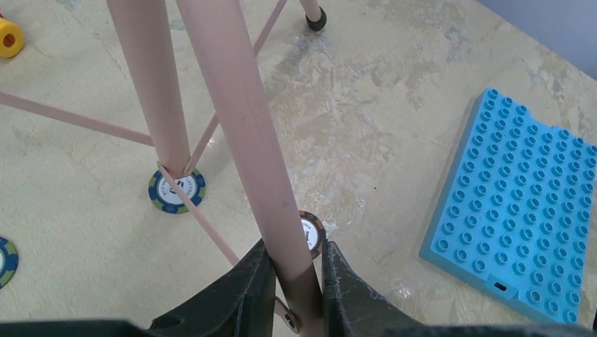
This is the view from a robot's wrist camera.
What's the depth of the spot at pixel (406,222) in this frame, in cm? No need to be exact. 30 cm
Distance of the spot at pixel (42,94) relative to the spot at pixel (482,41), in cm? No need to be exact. 44 cm
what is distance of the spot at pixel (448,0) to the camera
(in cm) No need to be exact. 45 cm
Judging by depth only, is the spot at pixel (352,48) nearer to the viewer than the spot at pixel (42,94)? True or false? False
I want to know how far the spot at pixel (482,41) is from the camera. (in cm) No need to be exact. 43 cm
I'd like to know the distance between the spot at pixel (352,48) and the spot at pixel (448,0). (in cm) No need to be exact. 17 cm
